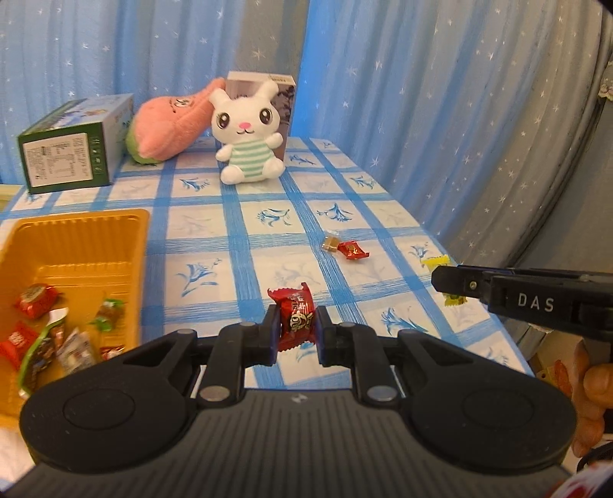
The spot at (437, 138) is it farther from camera than the orange tray at (82, 226)? Write 1 for yes and 0 for no.
Answer: 1
The red wrapped candy at (296, 320) is it farther from camera than the upright box at (287, 104)? Write 1 for yes and 0 for no.
Answer: 0
The small red candy at (353, 250) is it farther from camera than the pink plush at (169, 126)? Write 1 for yes and 0 for no.
Answer: 0
The spot at (63, 226) is it farther from camera than the white plush rabbit at (247, 132)? Write 1 for yes and 0 for no.
Answer: 0
Give the 3D distance separating the upright box at (287, 104) and the small red candy at (353, 250). In centimetres, please.
Answer: 32.2
Quick check: how far is the blue checked tablecloth at (238, 230) from the white plush rabbit at (247, 132)? In centimetres, please.
Answer: 17.7
